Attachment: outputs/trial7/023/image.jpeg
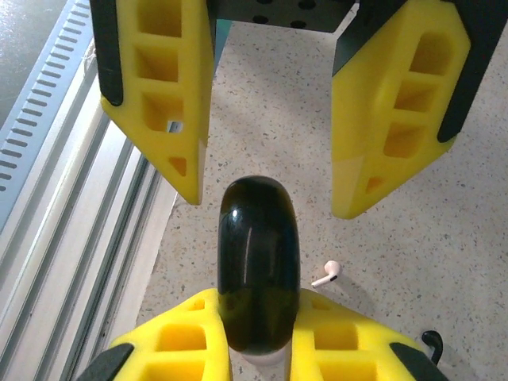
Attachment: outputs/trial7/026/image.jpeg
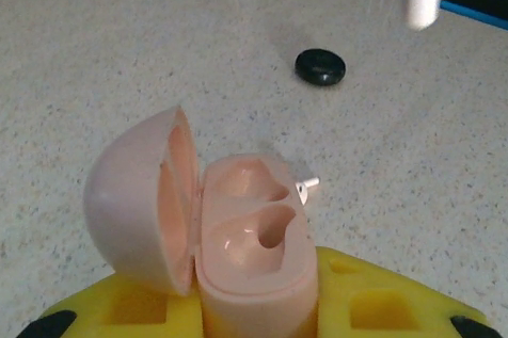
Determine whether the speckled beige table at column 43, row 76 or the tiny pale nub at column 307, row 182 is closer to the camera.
the tiny pale nub
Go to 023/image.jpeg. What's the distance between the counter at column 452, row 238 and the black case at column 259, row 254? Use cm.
33.2 cm
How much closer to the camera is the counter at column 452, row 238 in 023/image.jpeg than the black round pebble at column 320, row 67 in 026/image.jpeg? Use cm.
6.5 cm
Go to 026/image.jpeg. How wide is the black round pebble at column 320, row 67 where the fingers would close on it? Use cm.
4.9 cm
